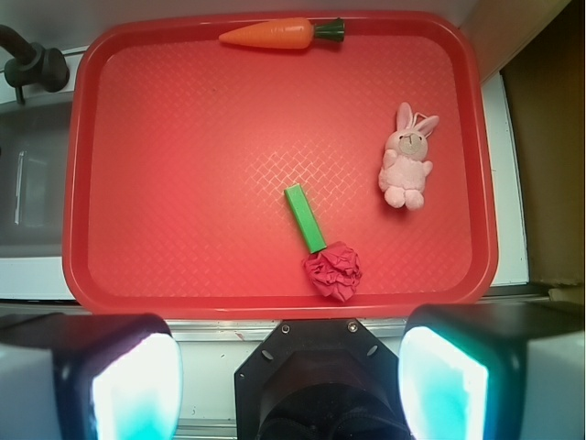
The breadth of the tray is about 275 mm.
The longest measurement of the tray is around 430 mm.
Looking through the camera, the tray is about 309 mm away.
